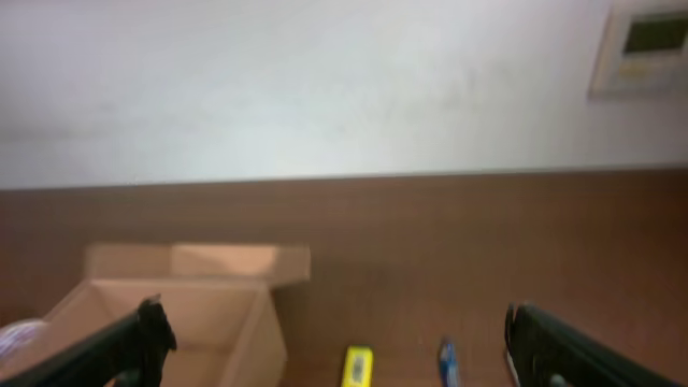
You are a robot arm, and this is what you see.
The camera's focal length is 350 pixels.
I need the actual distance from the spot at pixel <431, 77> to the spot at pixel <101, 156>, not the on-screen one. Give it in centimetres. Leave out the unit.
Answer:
68.5
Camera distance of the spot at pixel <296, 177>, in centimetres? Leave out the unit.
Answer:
70.5
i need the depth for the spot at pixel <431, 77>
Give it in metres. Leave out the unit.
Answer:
0.582
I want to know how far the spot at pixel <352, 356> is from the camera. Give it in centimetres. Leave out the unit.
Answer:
34.1
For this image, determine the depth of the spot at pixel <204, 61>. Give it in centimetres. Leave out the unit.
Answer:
60.8
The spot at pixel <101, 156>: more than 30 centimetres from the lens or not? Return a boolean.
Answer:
true
